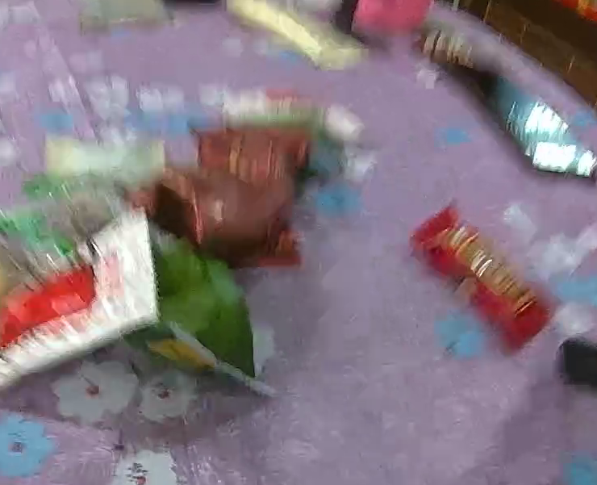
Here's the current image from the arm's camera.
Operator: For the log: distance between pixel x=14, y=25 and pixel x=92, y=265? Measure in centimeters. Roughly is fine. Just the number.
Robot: 40
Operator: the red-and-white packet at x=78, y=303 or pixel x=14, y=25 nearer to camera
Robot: red-and-white packet at x=78, y=303
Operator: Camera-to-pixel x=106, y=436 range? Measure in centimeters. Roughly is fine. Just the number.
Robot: 13
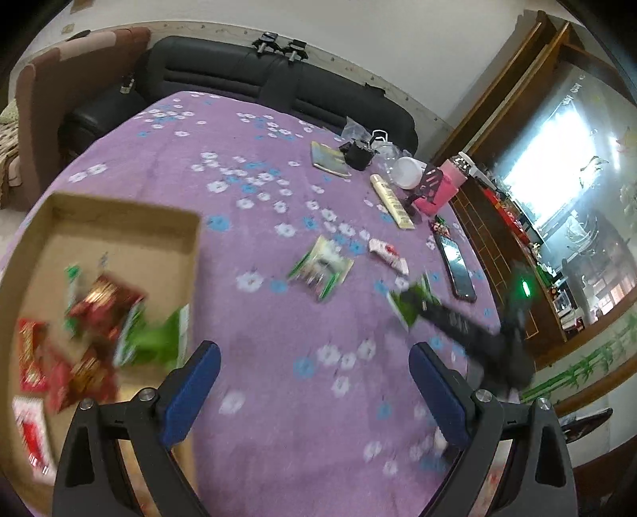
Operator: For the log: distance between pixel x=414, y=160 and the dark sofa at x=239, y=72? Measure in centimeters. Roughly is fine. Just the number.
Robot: 112
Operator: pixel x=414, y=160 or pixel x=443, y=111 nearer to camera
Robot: pixel x=414, y=160
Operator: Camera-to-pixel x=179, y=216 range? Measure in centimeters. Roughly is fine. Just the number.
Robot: 21
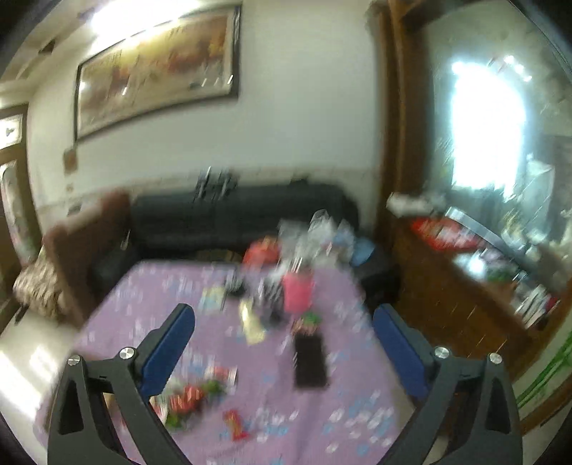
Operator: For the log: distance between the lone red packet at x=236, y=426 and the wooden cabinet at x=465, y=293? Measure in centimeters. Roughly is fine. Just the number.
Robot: 86
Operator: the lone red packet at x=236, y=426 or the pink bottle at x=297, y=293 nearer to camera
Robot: lone red packet
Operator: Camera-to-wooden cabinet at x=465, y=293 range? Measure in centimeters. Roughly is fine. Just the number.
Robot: 61
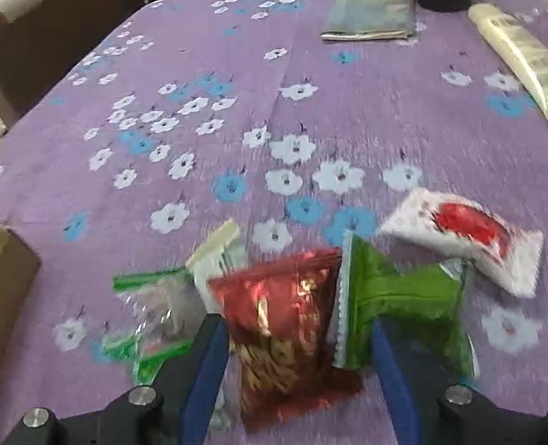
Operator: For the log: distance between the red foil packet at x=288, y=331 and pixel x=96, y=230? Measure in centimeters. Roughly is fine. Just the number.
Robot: 17
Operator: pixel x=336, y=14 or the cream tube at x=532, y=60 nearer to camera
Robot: cream tube at x=532, y=60
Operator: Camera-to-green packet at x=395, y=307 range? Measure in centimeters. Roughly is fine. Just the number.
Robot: 12
